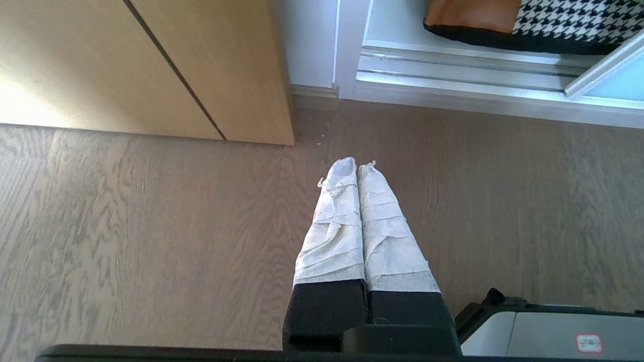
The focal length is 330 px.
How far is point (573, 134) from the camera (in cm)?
78.6
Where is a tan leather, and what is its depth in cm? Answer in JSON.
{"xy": [486, 19], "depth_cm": 66.3}
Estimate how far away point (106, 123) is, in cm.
69.5
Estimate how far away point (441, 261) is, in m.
0.701
